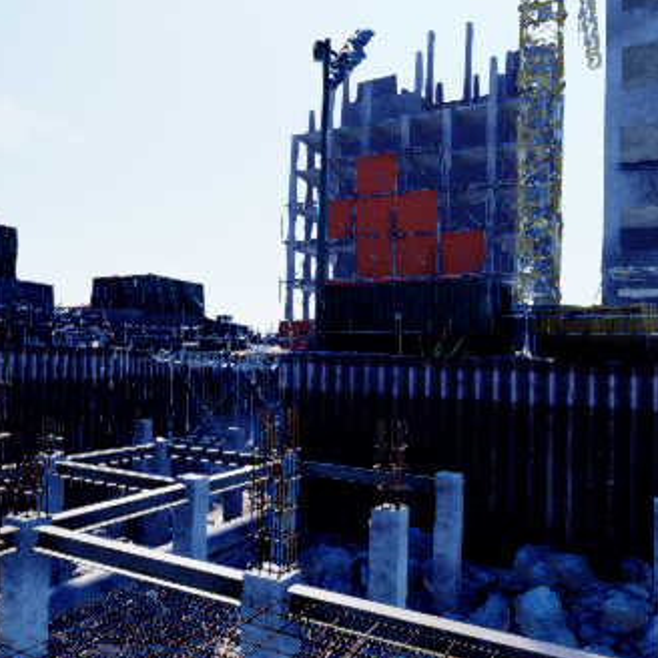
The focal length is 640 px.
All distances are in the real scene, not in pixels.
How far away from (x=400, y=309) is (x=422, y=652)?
15881mm

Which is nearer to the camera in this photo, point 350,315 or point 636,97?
point 350,315

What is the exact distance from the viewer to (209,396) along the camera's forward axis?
39.5m

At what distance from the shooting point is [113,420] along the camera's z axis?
3133 cm

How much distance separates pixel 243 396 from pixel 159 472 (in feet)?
70.8

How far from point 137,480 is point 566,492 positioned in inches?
466

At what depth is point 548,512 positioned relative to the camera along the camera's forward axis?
749 inches

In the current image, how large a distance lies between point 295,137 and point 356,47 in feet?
152

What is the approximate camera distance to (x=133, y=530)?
78.8ft

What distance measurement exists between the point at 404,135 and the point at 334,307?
145ft

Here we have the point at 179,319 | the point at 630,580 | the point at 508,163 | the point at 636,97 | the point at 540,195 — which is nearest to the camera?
the point at 630,580

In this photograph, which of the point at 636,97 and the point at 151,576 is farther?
the point at 636,97

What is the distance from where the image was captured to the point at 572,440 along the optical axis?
1893 cm

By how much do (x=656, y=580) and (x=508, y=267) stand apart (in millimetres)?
54167

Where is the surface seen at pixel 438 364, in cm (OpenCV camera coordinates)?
(323, 111, 2064)

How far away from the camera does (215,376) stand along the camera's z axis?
1577 inches

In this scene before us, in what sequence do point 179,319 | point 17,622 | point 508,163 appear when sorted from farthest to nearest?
point 508,163 → point 179,319 → point 17,622

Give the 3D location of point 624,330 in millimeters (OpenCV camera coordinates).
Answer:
(8264, 46, 19711)

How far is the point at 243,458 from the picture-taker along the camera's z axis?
20.6 meters

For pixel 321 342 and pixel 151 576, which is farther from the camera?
pixel 321 342

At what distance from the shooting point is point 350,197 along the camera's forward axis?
63.6m

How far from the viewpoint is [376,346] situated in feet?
75.5

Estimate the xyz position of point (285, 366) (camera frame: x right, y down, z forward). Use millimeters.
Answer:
(-1670, 1323, 22629)
